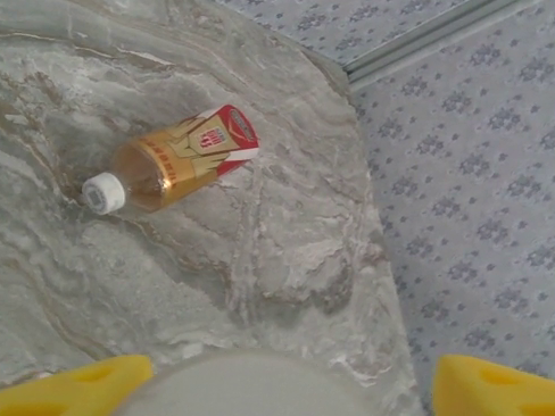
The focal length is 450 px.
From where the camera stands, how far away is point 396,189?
841 millimetres

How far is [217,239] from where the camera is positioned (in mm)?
481

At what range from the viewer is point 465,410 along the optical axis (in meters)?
0.076

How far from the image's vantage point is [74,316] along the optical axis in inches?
13.63

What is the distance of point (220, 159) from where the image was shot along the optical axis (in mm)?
420

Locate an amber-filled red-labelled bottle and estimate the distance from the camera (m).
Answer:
[173, 160], 0.378 m

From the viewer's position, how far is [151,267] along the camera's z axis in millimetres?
409

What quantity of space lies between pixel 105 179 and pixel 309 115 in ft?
1.349

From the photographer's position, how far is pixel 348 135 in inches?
30.59

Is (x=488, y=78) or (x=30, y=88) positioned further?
(x=488, y=78)

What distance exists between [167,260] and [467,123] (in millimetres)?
580

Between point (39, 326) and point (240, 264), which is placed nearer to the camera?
point (39, 326)

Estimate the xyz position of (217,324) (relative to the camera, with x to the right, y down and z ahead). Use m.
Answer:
(-0.060, 0.118, 0.450)

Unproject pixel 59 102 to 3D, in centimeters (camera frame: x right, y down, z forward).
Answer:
(-18.6, -9.0, 38.3)

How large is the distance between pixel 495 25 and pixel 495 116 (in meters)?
0.151

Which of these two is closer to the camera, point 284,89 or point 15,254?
point 15,254

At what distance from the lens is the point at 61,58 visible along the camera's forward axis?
39.6cm

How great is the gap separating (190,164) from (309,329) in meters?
0.279
